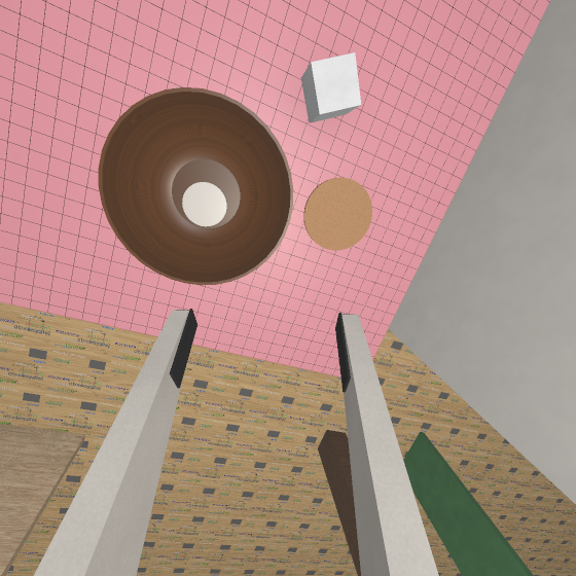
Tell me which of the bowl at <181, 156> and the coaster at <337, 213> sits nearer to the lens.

bowl

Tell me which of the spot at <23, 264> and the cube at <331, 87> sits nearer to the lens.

cube at <331, 87>

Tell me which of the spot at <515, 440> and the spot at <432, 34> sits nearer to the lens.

spot at <432, 34>

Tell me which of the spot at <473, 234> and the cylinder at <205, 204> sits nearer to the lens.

cylinder at <205, 204>

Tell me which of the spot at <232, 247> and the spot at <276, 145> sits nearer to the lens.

spot at <276, 145>

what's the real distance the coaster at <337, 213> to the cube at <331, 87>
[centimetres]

12.9

